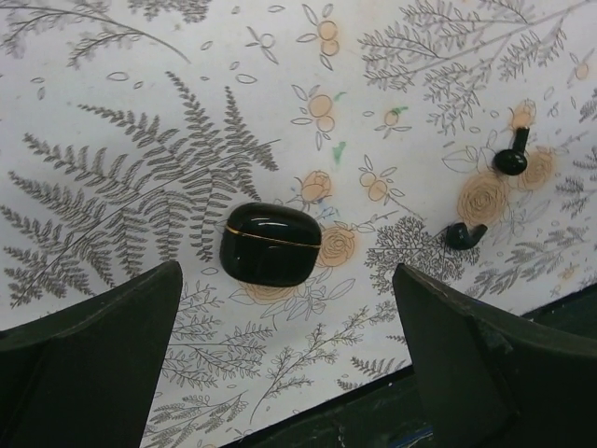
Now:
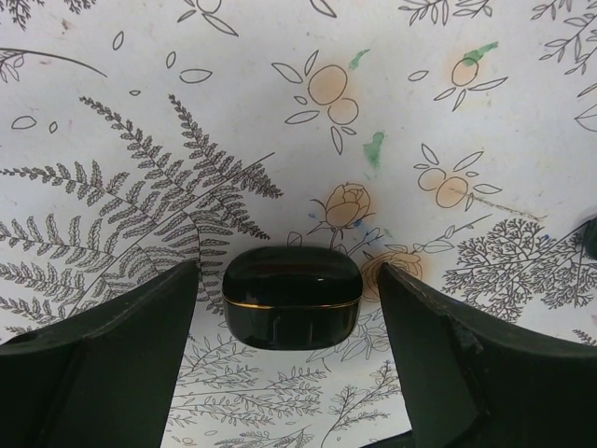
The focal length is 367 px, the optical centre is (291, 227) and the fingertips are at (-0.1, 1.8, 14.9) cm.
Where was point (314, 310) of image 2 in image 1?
[296, 246]
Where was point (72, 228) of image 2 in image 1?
[116, 163]
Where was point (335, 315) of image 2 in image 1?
[310, 255]
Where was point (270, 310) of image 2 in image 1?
[265, 241]
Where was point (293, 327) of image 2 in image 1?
[274, 262]
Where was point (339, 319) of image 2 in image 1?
[310, 260]
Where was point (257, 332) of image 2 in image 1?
[245, 264]
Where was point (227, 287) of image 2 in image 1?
[232, 221]
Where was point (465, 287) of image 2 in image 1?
[379, 263]
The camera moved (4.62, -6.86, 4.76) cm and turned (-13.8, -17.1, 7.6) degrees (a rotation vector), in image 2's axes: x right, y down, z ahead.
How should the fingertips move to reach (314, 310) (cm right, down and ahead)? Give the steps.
In image 1: (296, 246)
Lens distortion: small
Without the rotation = (296, 246) rotated by (13.8, 17.1, -7.6) degrees = (407, 146)
Shift in y = 146 - 310 = -164 px
Pixels from centre = 146 - 227 = -81 px
Depth = (focal length * move down - pixels from centre * move ahead) / shift = (367 * (-6.86) - (-81) * 4.76) / (-164) = (-2517.62 - (-385.56)) / (-164) = -2132.06 / (-164) = 13.0 cm
Right of the camera = (x - centre x) * depth / focal length = (314 - 291) * 13.0 / 367 = 0.8 cm
Down from the camera = (y - centre y) * depth / focal length = (310 - 227) * 13.0 / 367 = 2.9 cm
From the fingertips = (right, down, depth) - fingertips = (0.8, 2.9, 13.0) - (-0.1, 1.8, 14.9) = (0.9, 1.1, -1.9) cm
Is that point where the fingertips would close? yes
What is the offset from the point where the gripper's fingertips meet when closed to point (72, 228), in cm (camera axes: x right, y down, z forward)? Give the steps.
In image 1: (116, 163)
Lens distortion: small
Without the rotation = (116, 163) rotated by (13.8, 17.1, -7.6) degrees = (218, 93)
Shift in x = 218 - 72 = 146 px
Pixels from centre = 218 - 291 = -73 px
Depth = (focal length * move right - pixels from centre * move ahead) / shift = (367 * 4.62 - (-73) * 4.76) / 146 = (1695.54 - (-347.48)) / 146 = 2043.02 / 146 = 14.0 cm
Right of the camera = (x - centre x) * depth / focal length = (72 - 291) * 14.0 / 367 = -8.4 cm
Down from the camera = (y - centre y) * depth / focal length = (228 - 227) * 14.0 / 367 = 0.0 cm
From the fingertips = (right, down, depth) - fingertips = (-8.4, 0.0, 14.0) - (-0.1, 1.8, 14.9) = (-8.3, -1.8, -0.9) cm
Is that point where the fingertips would close? no
